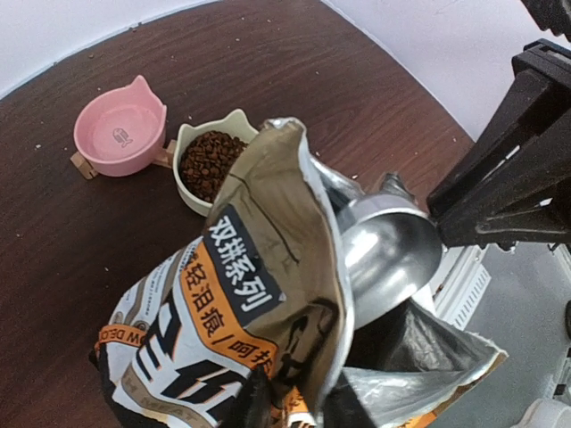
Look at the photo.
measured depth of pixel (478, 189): 0.099 m
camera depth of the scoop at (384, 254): 0.128 m
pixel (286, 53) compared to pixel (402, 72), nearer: pixel (286, 53)
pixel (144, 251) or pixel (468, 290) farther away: pixel (468, 290)
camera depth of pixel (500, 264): 0.496 m
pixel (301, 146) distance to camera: 0.114 m
